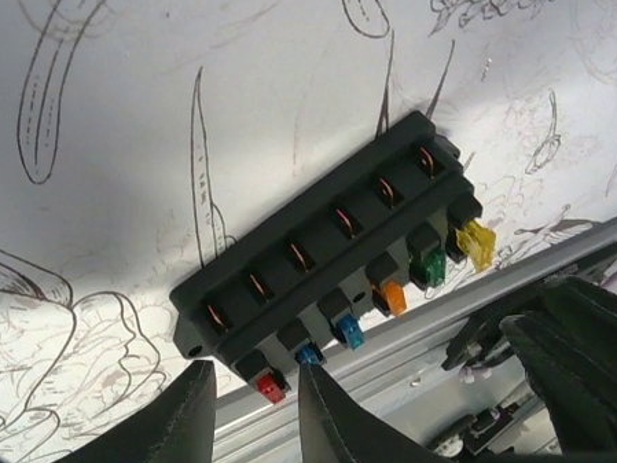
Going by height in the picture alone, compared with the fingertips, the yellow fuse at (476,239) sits higher.
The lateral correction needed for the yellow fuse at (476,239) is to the right.
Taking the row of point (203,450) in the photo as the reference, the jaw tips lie above it.
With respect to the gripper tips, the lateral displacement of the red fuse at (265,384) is 0.7 cm to the right.
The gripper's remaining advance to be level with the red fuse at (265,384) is 0.5 cm.
